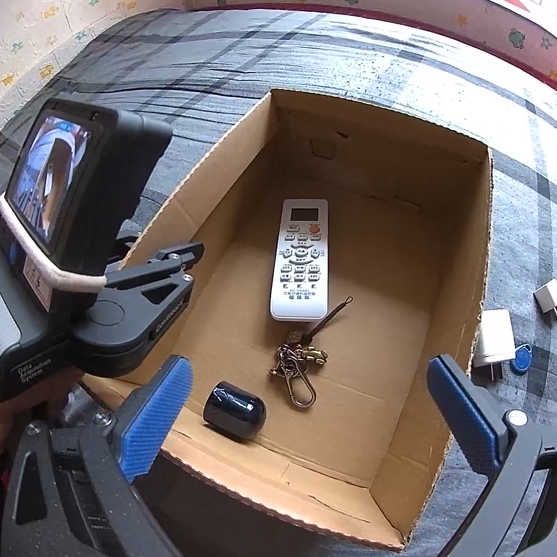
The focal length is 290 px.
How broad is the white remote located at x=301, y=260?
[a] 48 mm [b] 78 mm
a

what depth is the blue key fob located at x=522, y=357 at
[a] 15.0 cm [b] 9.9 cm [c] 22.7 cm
c

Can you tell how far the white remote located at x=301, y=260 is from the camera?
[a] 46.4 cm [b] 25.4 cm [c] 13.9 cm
b

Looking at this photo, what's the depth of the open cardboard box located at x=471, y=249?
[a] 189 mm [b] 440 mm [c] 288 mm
a

